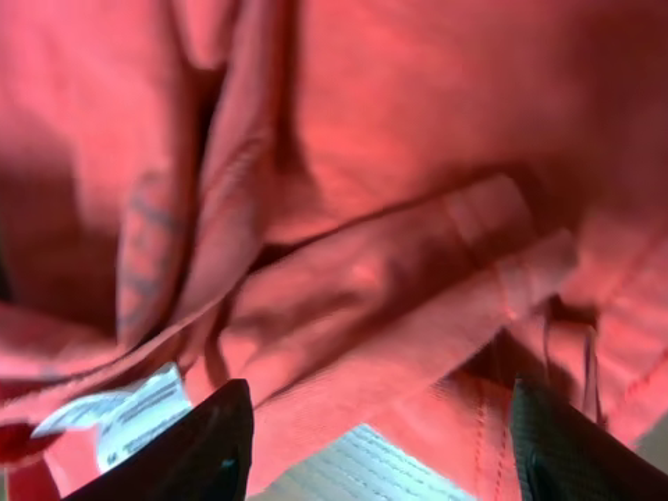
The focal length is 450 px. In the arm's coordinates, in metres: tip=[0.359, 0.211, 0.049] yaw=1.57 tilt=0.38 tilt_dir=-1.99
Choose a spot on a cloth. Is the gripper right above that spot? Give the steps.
Cloth: pixel (309, 185)
Where the gripper would land: (424, 336)
Offset right in the picture ≈ -0.048 m
Offset up in the picture ≈ 0.038 m
Picture right, in the arm's axes = (cos(yaw), sin(yaw)) = (cos(1.57), sin(1.57)) = (0.001, 1.000)
Picture up, in the arm's axes = (-sin(yaw), cos(yaw)) = (-1.000, 0.001)
Move = offset right × picture right + offset up × picture up = -0.048 × (0.001, 1.000) + 0.038 × (-1.000, 0.001) = (-0.038, -0.048) m
Target = tip + move = (0.359, 0.211) + (-0.038, -0.048) = (0.321, 0.163) m
Length of the move = √((-0.038)² + (-0.048)²) = 0.061 m
Lined up (within 0.02 m)? 0.061 ≥ 0.02, so no
